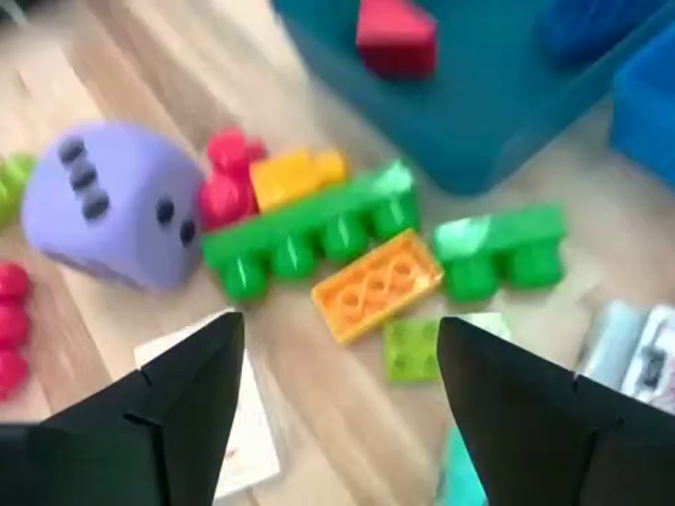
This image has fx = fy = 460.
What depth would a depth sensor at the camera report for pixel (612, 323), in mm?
Roughly 230 millimetres.

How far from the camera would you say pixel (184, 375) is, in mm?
Approximately 71 millimetres.

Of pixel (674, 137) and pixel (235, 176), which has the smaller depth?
Pretty sure it's pixel (674, 137).

